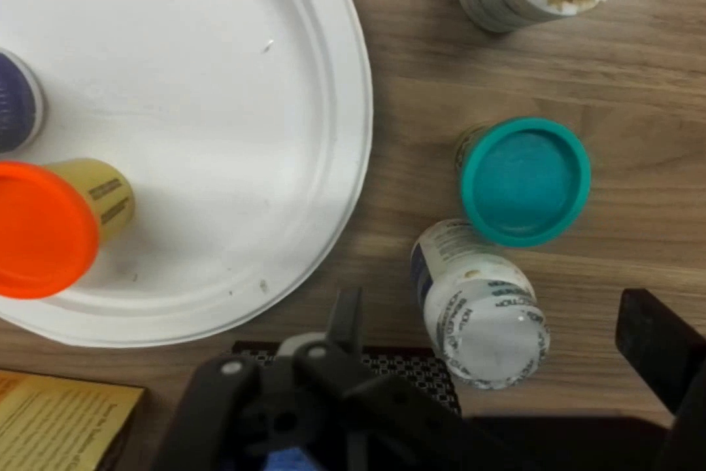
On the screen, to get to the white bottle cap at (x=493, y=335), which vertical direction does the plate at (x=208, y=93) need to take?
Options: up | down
down
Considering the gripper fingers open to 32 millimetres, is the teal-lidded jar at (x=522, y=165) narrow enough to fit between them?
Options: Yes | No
No
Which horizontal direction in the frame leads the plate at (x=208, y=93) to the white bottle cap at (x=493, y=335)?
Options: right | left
right
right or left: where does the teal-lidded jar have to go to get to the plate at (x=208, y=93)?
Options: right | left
left
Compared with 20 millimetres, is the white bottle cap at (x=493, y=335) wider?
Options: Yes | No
Yes
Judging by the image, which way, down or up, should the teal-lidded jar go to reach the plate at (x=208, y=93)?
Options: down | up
up
